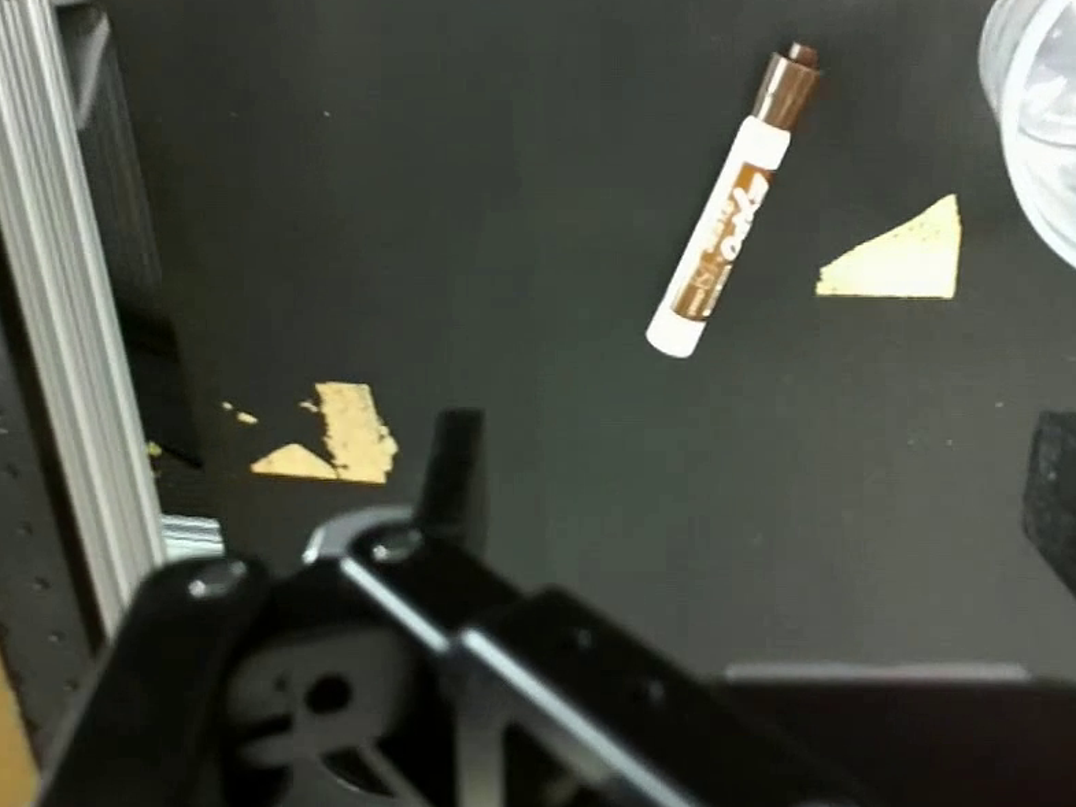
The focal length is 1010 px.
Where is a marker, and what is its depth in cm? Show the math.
Pixel: (791, 74)
Edge pixels: (665, 352), (805, 45)
Size in the image = √((805 - 665)² + (352 - 45)²) = 337 px
Physical size ≈ 12.2 cm
Distance from the camera = focal length · physical size / size in the image = 1010 · 12.2 / 337 = 36.6 cm
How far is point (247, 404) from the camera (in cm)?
45.4
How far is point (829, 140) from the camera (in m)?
0.359
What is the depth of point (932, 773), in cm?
8.4
